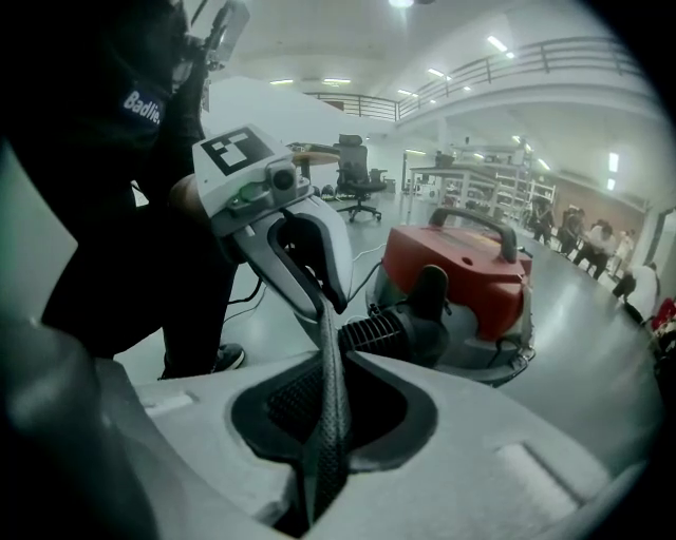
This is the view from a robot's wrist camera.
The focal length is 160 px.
Camera distance of the spot at x=453, y=281, in inches?
=> about 5.6 inches
please estimate depth for the spot at x=304, y=346
Measure in inches.
=> about 22.8 inches
Which is the more distant of the spot at x=442, y=250 and the spot at x=271, y=335?
=> the spot at x=271, y=335
Depth estimate for the spot at x=392, y=219, please. Measure in inches.
=> about 85.9 inches
Guess how far the spot at x=362, y=310 is from the lens. Measure in inches.
=> about 28.3 inches
